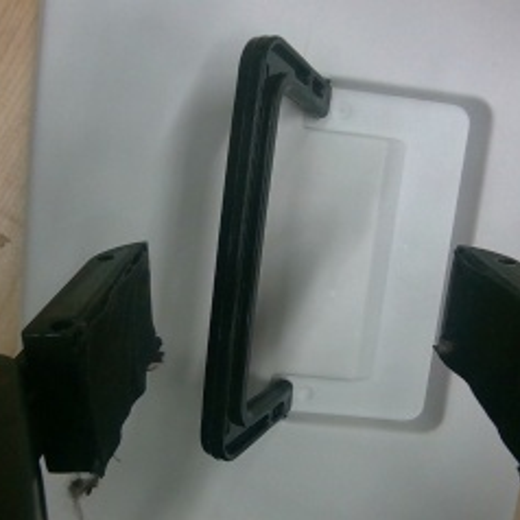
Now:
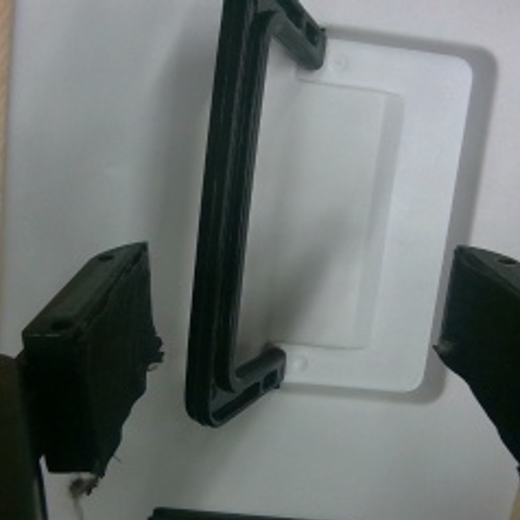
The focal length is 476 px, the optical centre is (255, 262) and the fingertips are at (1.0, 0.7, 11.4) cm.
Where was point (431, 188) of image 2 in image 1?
[431, 228]
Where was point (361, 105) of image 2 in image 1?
[364, 150]
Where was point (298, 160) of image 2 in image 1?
[304, 202]
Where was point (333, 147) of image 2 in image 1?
[337, 190]
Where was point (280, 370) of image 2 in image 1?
[288, 400]
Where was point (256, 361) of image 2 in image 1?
[265, 394]
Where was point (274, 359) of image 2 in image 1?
[281, 390]
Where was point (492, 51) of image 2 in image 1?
[488, 100]
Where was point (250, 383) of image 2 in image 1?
[260, 416]
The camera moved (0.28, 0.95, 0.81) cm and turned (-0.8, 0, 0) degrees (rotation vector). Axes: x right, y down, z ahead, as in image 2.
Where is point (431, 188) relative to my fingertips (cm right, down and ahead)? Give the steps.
Same point in image 1: (431, 228)
Lens distortion: small
With the camera's turn undone = (431, 228) rotated by (0.8, 0, 0) degrees = (431, 221)
Shift in y = 221 − 188 = 33 px
Pixels from centre = 221 − 262 = -41 px
Depth = (focal length × move down − pixels from centre × move ahead) / shift = (476 × 0.95 − (-41) × 0.81) / 33 = (452.2 − (-33.21)) / 33 = 485.41 / 33 = 14.7 cm
Right of the camera = (x − centre x) × depth / focal length = (431 − 255) × 14.7 / 476 = 5.4 cm
Down from the camera = (y − centre y) × depth / focal length = (188 − 262) × 14.7 / 476 = -2.3 cm
From the fingertips = (right, down, depth) − fingertips = (5.4, -2.3, 14.7) − (1.0, 0.7, 11.4) = (4.4, -3.0, 3.3) cm
Between the fingers? no
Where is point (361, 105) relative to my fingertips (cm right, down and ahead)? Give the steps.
Same point in image 1: (364, 150)
Lens distortion: small
With the camera's turn undone = (364, 150) rotated by (0.8, 0, 0) degrees = (364, 143)
Shift in y = 143 − 105 = 38 px
Pixels from centre = 143 − 262 = -119 px
Depth = (focal length × move down − pixels from centre × move ahead) / shift = (476 × 0.95 − (-119) × 0.81) / 38 = (452.2 − (-96.39)) / 38 = 548.59 / 38 = 14.4 cm
Right of the camera = (x − centre x) × depth / focal length = (361 − 255) × 14.4 / 476 = 3.2 cm
Down from the camera = (y − centre y) × depth / focal length = (105 − 262) × 14.4 / 476 = -4.7 cm
From the fingertips = (right, down, depth) − fingertips = (3.2, -4.7, 14.4) − (1.0, 0.7, 11.4) = (2.2, -5.4, 3.0) cm
Between the fingers? no
